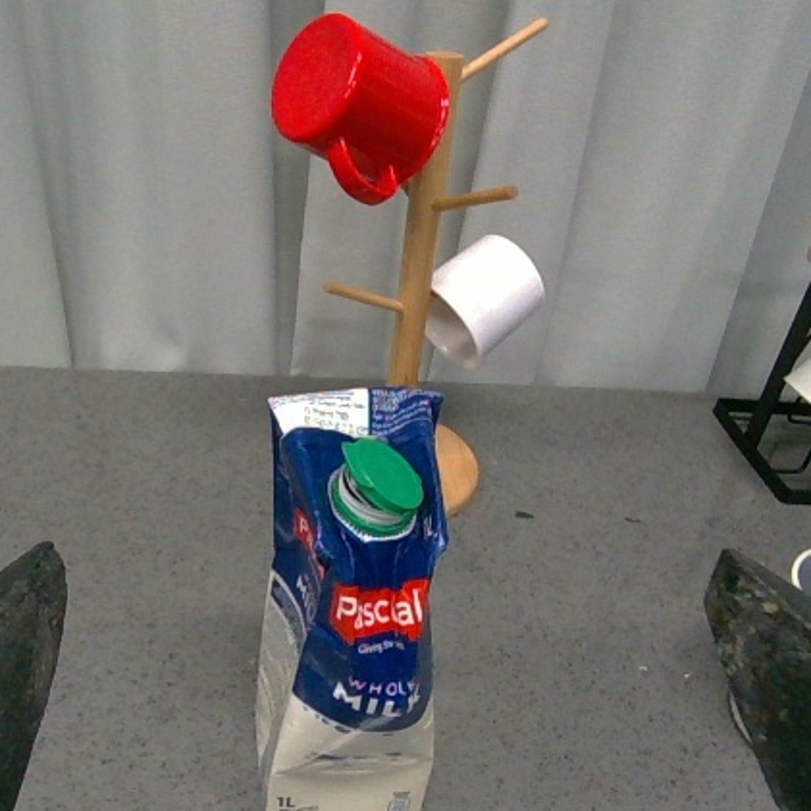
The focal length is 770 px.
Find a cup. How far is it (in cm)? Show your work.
Pixel: (363, 103)
Edges: (276, 69), (434, 150)
Span in pixels = √((434 - 276)² + (150 - 69)²) = 178 px
Physical span ≈ 9.5 cm
Distance from the camera = focal length × physical span / span in pixels = 770 × 9.5 / 178 = 41.1 cm
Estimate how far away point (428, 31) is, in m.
0.555
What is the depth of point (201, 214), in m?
0.617
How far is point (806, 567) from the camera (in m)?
0.384
